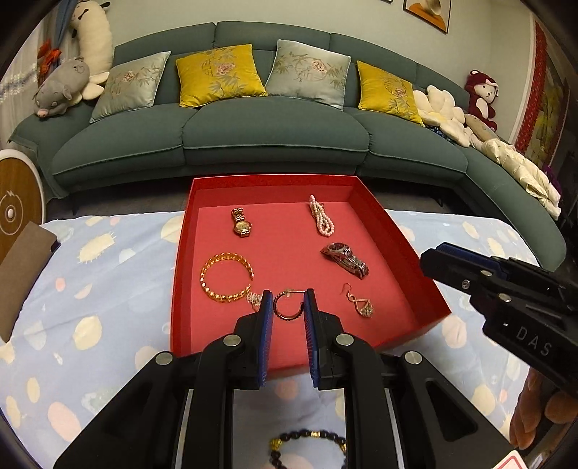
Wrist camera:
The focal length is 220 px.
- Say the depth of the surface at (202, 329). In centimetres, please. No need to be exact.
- 18 centimetres.
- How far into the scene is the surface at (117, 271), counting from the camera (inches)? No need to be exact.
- 8 inches.
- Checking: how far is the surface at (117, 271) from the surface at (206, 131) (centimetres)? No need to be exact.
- 62 centimetres.
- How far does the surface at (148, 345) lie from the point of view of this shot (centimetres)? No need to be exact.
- 16 centimetres.
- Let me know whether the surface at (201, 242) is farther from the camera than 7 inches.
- Yes.
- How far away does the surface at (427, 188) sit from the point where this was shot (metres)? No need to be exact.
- 1.30 metres.
